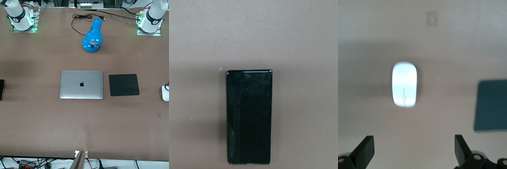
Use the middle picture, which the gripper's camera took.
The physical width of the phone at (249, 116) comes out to 68 millimeters.
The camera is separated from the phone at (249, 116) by 385 millimeters.
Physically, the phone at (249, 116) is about 153 millimeters in length.
